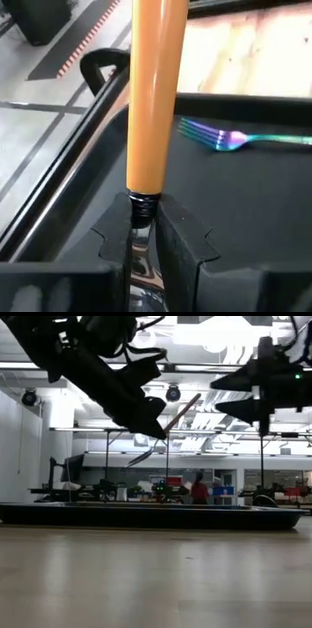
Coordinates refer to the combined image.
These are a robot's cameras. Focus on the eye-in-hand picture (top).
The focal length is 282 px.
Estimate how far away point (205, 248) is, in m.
0.065
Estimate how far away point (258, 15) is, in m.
0.420
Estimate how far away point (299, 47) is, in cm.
34.5
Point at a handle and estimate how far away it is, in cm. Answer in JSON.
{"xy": [157, 96], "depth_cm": 9.1}
